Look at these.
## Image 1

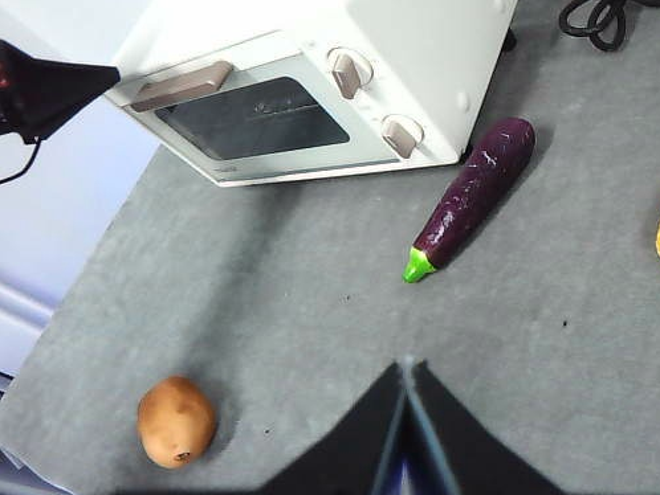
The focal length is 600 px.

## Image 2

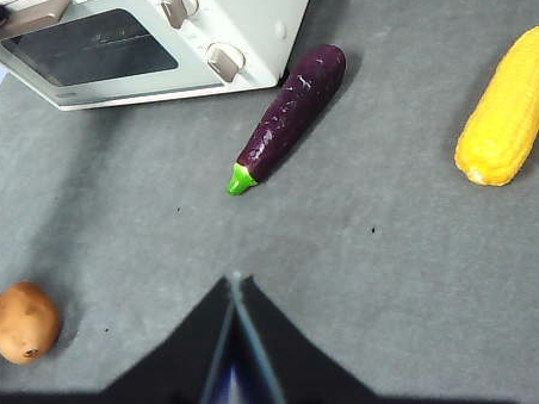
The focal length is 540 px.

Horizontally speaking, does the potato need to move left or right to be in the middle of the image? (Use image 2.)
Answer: right
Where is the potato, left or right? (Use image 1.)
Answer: left
